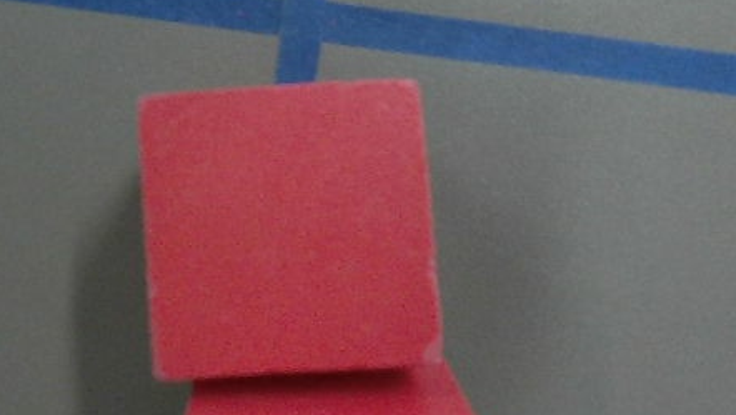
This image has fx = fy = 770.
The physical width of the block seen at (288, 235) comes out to 2.0 inches.
